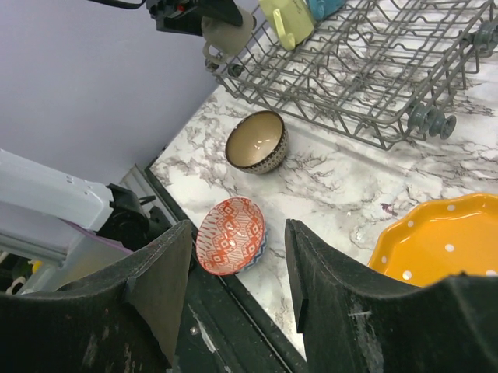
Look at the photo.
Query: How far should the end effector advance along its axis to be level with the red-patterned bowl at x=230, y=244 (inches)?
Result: Approximately 6.4 in.
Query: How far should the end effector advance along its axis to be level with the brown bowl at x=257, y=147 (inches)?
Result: Approximately 13.1 in.
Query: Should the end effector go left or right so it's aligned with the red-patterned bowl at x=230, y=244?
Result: Left.
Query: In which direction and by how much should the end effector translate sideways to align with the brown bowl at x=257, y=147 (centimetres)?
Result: Right: 1.8 cm.
